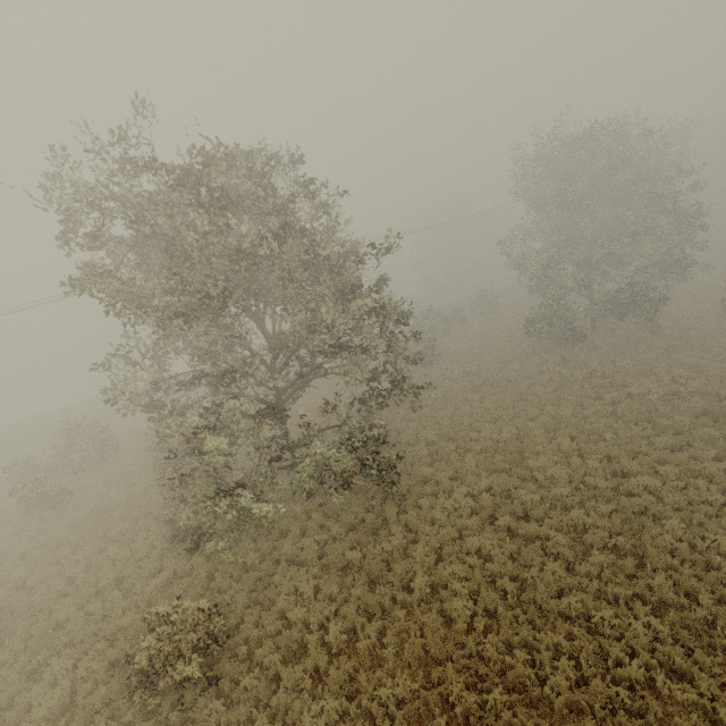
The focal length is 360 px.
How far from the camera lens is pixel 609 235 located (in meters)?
24.7

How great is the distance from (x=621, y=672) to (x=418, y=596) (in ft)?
15.6

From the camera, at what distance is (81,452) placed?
77.5 feet

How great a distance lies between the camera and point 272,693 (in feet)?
29.8

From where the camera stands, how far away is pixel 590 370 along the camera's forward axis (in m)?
21.2

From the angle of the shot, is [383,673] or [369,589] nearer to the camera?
[383,673]

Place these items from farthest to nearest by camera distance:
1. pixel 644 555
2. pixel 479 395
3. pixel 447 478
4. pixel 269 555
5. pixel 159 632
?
pixel 479 395 → pixel 447 478 → pixel 269 555 → pixel 644 555 → pixel 159 632

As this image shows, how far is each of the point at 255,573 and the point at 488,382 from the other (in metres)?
17.1

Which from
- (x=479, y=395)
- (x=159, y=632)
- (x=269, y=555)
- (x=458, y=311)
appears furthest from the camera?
(x=458, y=311)

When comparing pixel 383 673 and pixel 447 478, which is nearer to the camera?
pixel 383 673

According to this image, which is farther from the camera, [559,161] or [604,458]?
[559,161]

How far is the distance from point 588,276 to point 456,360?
11.3 m

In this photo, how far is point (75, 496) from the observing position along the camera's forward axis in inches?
797

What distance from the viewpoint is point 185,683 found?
9.52 metres

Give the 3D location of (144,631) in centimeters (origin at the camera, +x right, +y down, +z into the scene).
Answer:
(-674, 828, 1120)

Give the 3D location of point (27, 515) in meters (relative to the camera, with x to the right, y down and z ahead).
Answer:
(-17.39, 7.91, 18.83)

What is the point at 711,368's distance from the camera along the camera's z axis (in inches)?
758
